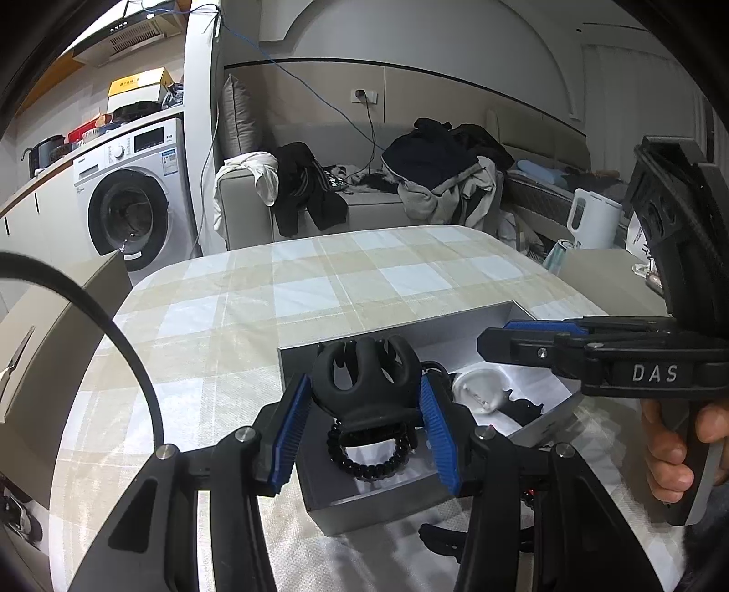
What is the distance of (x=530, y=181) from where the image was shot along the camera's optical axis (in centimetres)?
159.7

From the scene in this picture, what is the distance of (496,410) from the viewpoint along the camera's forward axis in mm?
184

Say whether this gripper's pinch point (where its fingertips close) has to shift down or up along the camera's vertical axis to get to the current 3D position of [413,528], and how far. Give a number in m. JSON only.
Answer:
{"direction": "down", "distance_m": 0.089}

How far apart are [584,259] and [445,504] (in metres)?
0.424

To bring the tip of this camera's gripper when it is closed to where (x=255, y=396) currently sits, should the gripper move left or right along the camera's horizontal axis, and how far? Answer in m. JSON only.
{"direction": "left", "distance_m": 0.086}

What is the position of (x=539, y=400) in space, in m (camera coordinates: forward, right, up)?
(0.180, 0.136, -0.070)

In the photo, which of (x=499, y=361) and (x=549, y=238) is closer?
(x=499, y=361)

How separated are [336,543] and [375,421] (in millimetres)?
94

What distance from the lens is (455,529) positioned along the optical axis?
0.392 feet

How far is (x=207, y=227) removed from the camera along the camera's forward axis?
3.569ft

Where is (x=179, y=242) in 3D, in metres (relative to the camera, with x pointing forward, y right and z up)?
(1.023, -0.819, 0.303)

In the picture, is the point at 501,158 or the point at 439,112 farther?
the point at 439,112

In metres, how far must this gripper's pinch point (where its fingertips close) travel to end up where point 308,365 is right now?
0.051

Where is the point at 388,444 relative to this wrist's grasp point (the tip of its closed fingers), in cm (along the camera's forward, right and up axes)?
(4.0, 1.6, -5.3)

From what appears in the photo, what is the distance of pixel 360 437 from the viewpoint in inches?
4.05

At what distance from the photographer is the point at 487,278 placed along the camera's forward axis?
37.0 centimetres

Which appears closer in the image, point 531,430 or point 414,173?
point 531,430

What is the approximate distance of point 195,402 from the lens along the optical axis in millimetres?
191

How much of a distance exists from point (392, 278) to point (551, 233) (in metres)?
1.764

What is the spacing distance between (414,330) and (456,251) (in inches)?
12.29

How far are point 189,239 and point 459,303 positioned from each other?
118.8 cm

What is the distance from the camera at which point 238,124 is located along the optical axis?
3.145 ft

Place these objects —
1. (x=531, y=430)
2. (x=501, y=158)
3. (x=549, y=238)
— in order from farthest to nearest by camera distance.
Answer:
1. (x=549, y=238)
2. (x=501, y=158)
3. (x=531, y=430)

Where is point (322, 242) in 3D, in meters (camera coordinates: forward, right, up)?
(0.469, -0.072, 0.118)

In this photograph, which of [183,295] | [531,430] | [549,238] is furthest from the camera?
[549,238]

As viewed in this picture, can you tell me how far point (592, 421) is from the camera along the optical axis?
0.551 ft

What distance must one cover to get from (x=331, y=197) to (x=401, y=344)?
1.061 meters
